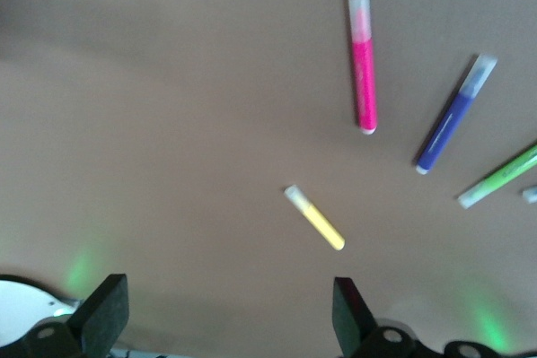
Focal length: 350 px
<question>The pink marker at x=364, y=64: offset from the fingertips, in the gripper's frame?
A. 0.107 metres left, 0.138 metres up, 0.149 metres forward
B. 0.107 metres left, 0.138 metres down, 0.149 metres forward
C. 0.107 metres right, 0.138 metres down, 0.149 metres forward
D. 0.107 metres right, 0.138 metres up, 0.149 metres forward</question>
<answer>D</answer>
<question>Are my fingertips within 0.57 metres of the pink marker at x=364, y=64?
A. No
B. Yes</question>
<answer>B</answer>
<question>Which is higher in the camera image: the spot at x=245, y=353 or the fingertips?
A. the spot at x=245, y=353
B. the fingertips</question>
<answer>B</answer>
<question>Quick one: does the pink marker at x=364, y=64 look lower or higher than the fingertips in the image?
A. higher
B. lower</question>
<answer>A</answer>
